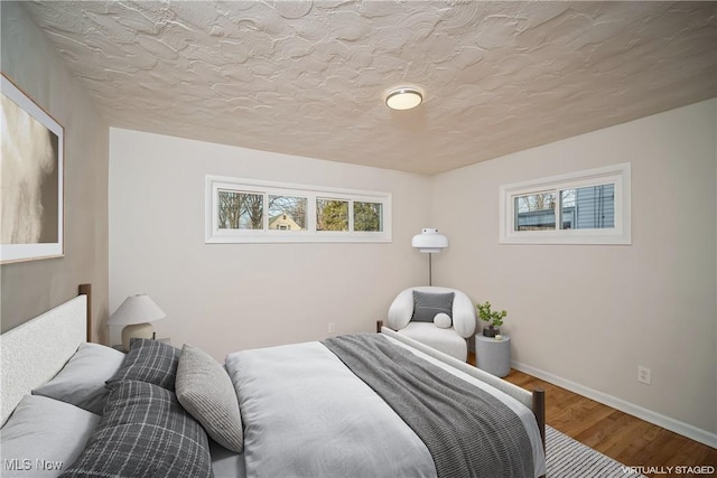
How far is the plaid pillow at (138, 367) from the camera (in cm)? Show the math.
Opposite edges: (105, 381), (175, 381)
True size ≈ 35.4 cm
Apparent size = 175 − 105 = 70 px
Focal length ≈ 300 px
Depth = focal length × true size ÷ apparent size = 300 × 35.4 ÷ 70 = 151.7 cm
